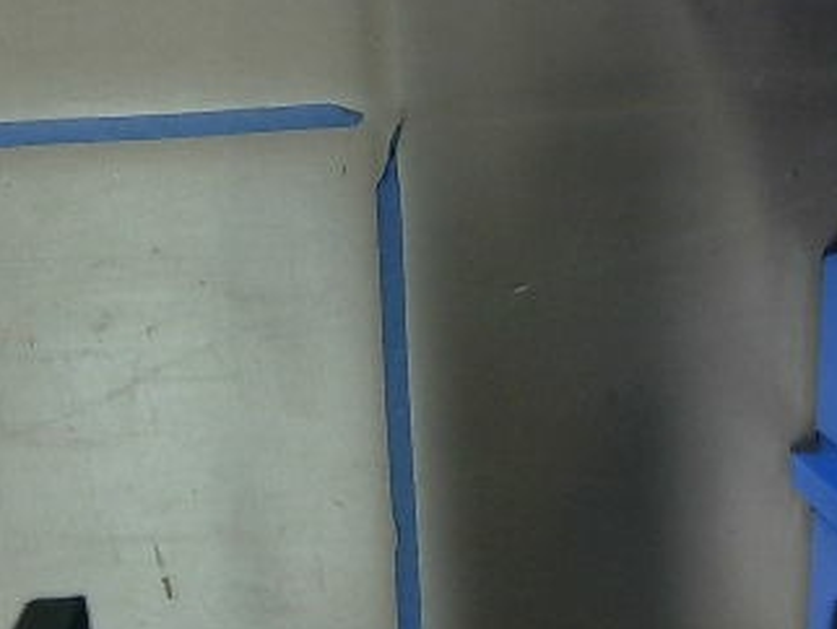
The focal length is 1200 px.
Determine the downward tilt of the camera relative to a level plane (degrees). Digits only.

80

